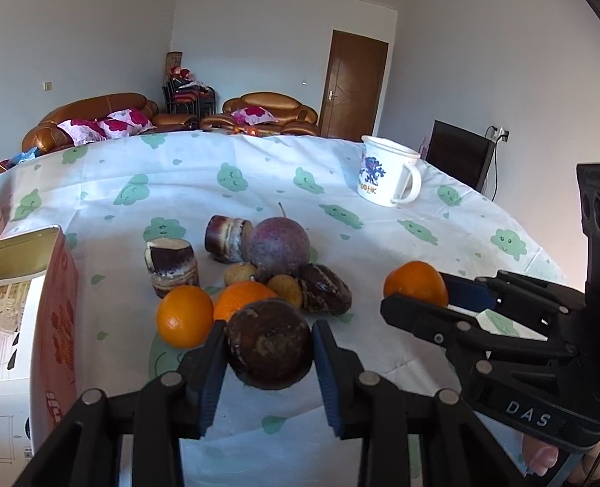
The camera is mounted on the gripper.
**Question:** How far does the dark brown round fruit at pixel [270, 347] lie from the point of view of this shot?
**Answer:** around 97 millimetres

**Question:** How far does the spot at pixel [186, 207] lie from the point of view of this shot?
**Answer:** around 299 millimetres

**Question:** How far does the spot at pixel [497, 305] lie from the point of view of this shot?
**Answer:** around 132 millimetres

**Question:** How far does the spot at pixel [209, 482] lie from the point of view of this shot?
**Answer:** around 84 millimetres

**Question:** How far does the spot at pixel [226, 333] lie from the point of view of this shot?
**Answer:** around 101 millimetres

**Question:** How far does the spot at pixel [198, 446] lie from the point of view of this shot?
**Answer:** around 99 millimetres

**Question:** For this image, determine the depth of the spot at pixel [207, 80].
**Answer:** around 3582 millimetres

